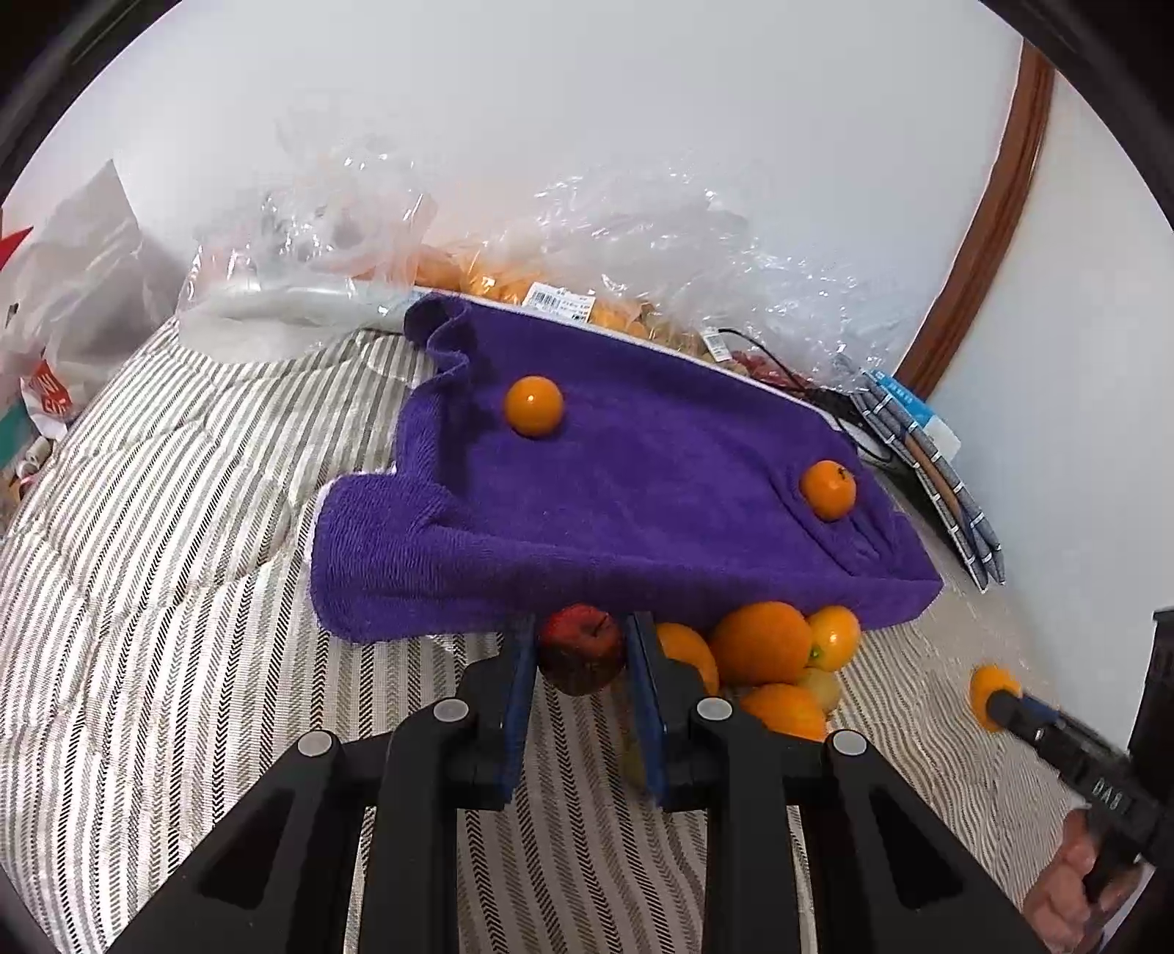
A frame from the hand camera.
**Question:** With respect to the barcode label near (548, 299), where is the small orange near (536, 398) in depth from the camera: closer or farther?
a. farther
b. closer
**Answer:** b.

**Question:** hey, quick one: if someone slid the barcode label over to the purple towel near (662, 498), would it be getting closer to the camera or farther from it?
a. closer
b. farther
**Answer:** a.

**Question:** Based on the image, is the small orange near (536, 398) less than 0.014 metres across?
a. Yes
b. No
**Answer:** b.

**Question:** Relative to the photo, should the barcode label be pushed down or up so it arrives at the purple towel near (662, 498)?
a. down
b. up
**Answer:** a.

